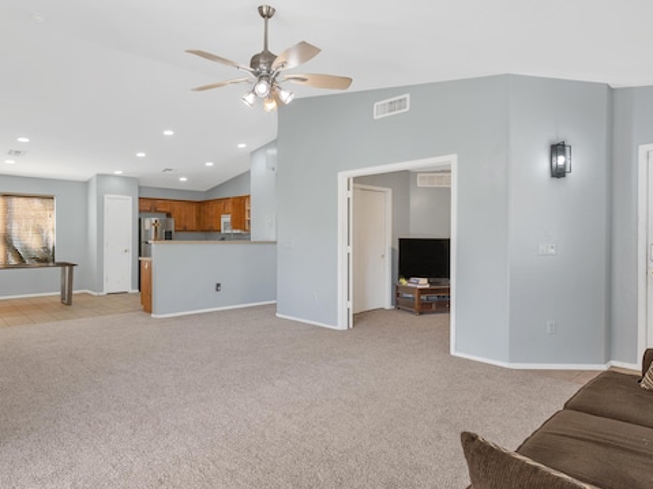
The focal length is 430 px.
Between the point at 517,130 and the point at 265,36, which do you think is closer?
the point at 265,36

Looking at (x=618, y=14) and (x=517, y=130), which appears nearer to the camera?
(x=618, y=14)

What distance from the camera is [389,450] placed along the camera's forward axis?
7.92 feet

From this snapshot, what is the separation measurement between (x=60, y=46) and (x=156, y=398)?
3.42 meters

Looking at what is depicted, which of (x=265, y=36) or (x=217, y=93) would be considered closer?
(x=265, y=36)

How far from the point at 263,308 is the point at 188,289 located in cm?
124

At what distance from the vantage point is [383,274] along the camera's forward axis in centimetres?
705

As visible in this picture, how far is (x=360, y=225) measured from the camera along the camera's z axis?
6607 millimetres

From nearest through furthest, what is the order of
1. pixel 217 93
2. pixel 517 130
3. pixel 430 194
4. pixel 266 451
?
pixel 266 451, pixel 517 130, pixel 217 93, pixel 430 194

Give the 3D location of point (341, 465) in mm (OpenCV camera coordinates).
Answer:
(73, 1136, 2243)

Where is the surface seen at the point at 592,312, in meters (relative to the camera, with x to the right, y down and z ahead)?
(2.40, 0.62, 4.06)

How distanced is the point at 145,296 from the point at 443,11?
565cm

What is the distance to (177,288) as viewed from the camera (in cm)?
633

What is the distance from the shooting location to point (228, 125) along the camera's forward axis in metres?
6.70

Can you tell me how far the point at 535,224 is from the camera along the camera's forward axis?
4.05 m

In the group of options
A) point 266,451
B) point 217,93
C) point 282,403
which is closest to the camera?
point 266,451

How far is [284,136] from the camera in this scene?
241 inches

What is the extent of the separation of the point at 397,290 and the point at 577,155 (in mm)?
3528

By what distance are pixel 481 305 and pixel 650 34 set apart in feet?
8.04

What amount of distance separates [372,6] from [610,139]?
2.61 m

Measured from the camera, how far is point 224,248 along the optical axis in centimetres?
690

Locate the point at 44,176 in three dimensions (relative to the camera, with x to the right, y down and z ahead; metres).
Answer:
(-5.69, -1.37, 8.38)

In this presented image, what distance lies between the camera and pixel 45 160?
285 inches
